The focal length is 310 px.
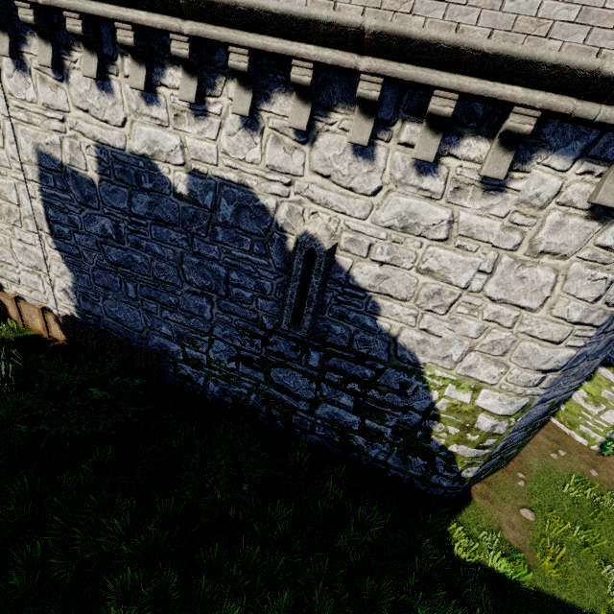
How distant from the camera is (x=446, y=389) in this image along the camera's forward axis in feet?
20.8

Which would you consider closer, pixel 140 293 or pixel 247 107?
pixel 247 107

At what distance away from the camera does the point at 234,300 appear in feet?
23.0

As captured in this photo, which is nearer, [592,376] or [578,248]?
[578,248]

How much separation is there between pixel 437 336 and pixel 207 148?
556 centimetres

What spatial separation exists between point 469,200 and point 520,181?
0.67 m

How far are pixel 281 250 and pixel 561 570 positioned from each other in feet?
31.1

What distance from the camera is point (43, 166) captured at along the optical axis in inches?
273

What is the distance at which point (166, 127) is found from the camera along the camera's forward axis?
5.68 metres

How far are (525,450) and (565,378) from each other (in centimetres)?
499

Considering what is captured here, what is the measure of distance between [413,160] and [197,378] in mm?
7453

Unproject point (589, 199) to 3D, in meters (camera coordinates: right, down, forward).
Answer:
(3.93, -1.50, 4.27)

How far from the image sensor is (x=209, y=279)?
22.8 ft

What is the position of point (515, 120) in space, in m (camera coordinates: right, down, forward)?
(2.65, -2.37, 3.89)

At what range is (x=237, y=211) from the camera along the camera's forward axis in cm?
600

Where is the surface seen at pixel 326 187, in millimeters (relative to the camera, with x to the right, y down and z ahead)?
(340, -2062, 5301)

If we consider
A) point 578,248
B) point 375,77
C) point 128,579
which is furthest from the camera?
point 128,579

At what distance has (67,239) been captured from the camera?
7734mm

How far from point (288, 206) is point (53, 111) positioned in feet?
17.4

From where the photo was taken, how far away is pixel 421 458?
24.3 ft

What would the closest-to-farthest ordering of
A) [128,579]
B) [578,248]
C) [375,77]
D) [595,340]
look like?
[375,77]
[578,248]
[128,579]
[595,340]

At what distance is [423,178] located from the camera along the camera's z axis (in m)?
4.80

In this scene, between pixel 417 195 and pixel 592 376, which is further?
pixel 592 376
